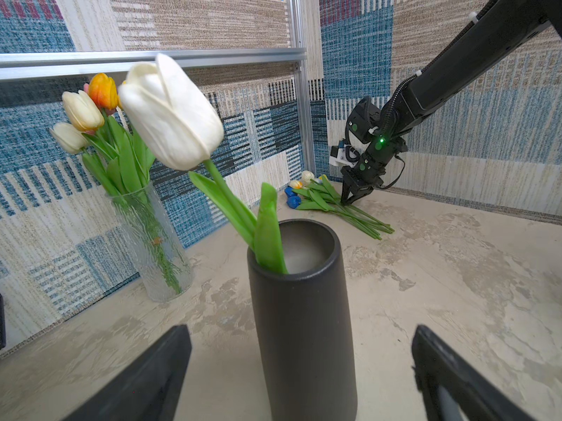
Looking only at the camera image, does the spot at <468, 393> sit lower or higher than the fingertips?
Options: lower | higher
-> lower
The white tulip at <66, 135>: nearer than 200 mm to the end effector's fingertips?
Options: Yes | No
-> No
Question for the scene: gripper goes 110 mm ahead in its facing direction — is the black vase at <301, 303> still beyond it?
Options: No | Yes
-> No
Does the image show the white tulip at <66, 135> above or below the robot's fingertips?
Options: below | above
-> above
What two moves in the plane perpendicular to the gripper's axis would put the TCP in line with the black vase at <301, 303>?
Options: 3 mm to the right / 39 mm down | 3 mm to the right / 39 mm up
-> 3 mm to the right / 39 mm down
